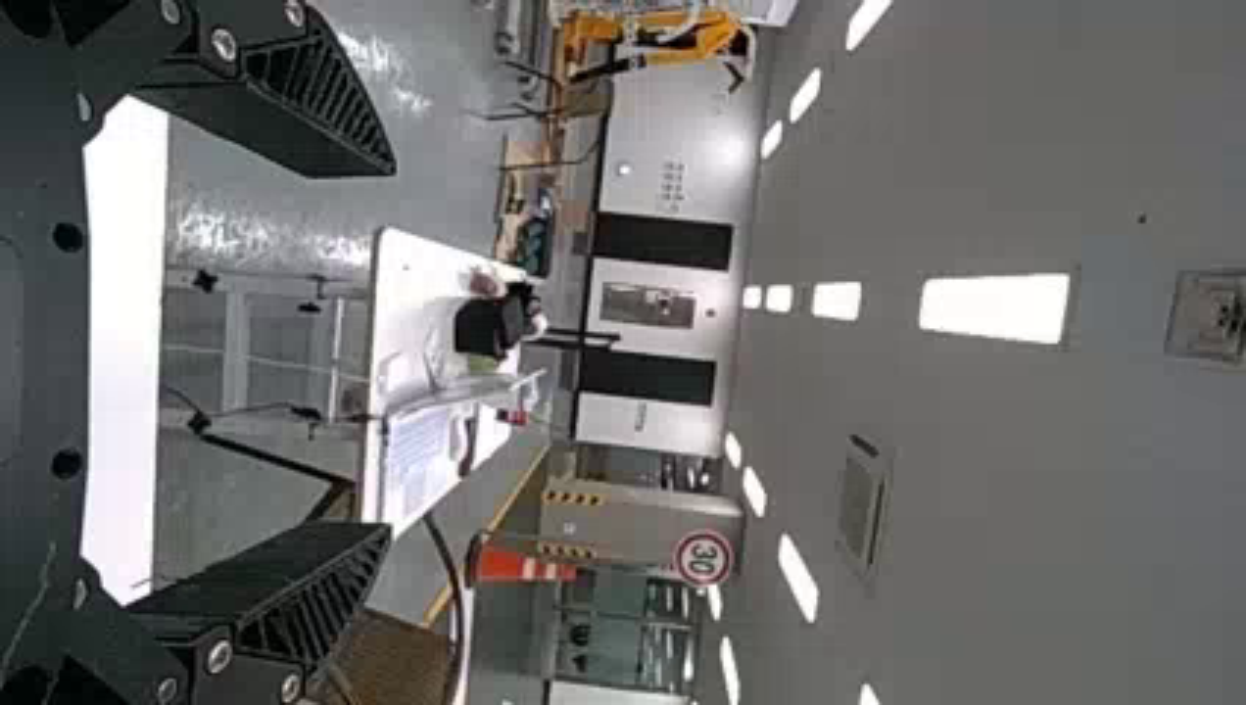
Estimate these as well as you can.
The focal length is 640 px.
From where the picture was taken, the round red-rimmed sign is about seventeen feet away.
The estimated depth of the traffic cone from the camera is sixteen feet.
